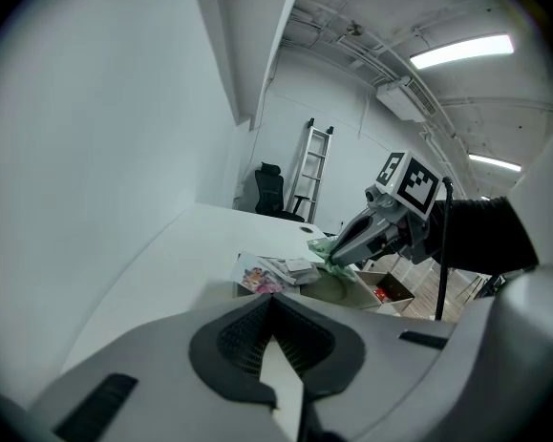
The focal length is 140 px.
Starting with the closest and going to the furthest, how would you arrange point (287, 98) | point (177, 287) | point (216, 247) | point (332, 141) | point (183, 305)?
point (183, 305) < point (177, 287) < point (216, 247) < point (287, 98) < point (332, 141)

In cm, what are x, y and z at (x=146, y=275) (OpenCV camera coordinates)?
(-23.5, 9.9, 19.7)

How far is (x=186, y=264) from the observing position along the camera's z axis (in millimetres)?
261

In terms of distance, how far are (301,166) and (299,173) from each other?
106 mm

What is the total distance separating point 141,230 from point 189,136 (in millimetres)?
321

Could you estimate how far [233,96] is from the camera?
77.9 centimetres

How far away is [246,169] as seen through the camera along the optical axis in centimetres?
211.0

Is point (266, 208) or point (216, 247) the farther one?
point (266, 208)

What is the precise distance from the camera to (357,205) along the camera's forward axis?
2.713 meters

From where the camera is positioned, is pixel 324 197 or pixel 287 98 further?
pixel 324 197

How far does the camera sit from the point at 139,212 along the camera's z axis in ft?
0.736

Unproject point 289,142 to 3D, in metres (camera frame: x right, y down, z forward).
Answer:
(0.216, -1.230, 2.107)

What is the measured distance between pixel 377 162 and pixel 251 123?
251.9 cm

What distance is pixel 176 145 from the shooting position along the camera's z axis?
0.314 meters

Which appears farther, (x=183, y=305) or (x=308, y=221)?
(x=308, y=221)

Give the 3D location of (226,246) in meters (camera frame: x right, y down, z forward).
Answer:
(-0.131, 0.068, 0.366)

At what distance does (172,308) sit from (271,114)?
248.6 centimetres

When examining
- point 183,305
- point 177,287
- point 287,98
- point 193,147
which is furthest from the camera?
point 287,98

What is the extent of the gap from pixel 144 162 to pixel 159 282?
22.7 centimetres

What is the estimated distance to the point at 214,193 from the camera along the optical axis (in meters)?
1.018

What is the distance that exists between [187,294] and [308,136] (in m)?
2.395

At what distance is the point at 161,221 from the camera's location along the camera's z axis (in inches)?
12.81

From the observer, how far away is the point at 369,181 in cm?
258.2
